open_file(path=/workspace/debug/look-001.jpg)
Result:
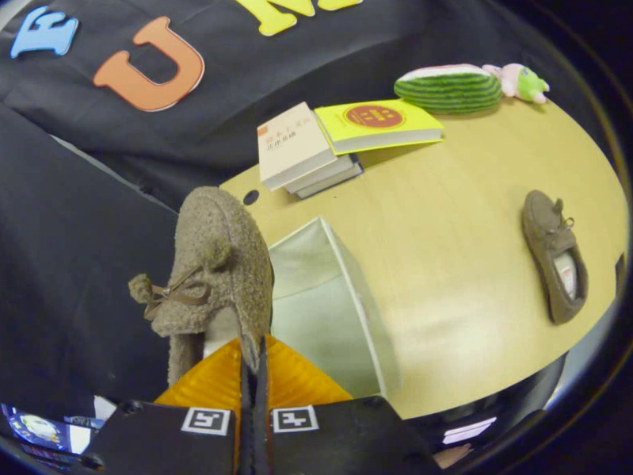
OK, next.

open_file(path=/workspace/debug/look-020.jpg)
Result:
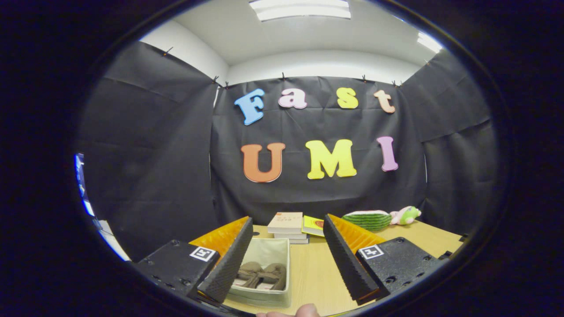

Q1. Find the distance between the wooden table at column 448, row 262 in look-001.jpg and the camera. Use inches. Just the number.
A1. 16

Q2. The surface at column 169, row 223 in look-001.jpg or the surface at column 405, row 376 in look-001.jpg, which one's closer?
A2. surface at column 405, row 376 in look-001.jpg

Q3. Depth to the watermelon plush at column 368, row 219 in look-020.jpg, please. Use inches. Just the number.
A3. 25

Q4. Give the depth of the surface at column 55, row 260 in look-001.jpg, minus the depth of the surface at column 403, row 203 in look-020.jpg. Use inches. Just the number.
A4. -15

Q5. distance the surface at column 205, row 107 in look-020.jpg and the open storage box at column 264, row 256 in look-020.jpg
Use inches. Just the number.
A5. 51

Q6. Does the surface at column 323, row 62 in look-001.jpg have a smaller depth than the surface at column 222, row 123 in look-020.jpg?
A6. Yes.

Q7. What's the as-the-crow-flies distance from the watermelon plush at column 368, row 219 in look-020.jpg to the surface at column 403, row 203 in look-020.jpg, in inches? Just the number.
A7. 24

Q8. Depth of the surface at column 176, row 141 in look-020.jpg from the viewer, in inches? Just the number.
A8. 31

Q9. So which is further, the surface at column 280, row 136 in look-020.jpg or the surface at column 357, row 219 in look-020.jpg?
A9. surface at column 280, row 136 in look-020.jpg

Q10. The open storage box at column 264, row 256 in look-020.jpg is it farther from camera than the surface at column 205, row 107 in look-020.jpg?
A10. No.

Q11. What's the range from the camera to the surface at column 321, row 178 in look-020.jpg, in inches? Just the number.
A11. 40

